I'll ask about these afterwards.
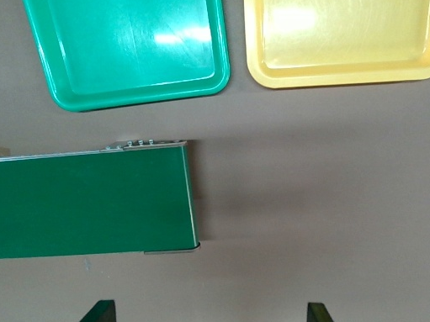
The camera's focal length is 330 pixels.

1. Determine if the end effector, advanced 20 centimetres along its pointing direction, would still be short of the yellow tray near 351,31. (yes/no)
Yes
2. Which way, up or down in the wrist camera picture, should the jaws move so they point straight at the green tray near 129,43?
Up
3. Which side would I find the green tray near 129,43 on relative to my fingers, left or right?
Left
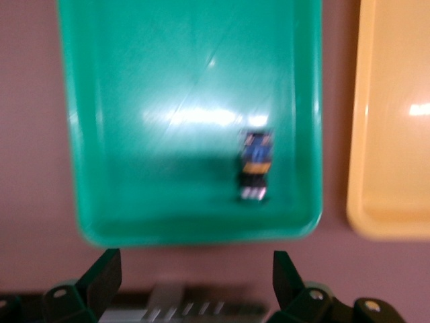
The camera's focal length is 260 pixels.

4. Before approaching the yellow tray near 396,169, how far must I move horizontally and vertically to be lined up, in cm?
21.6 centimetres right, 3.7 centimetres up
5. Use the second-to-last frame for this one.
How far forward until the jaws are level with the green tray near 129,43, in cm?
31.3 centimetres
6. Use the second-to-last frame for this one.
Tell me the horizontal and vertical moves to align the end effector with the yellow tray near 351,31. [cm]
16.7 centimetres right, 24.1 centimetres up
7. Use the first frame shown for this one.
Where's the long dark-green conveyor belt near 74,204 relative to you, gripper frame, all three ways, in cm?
21.2 centimetres left, 0.9 centimetres up, 29.4 centimetres forward
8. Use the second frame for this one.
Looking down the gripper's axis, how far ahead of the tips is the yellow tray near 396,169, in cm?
13.1 centimetres
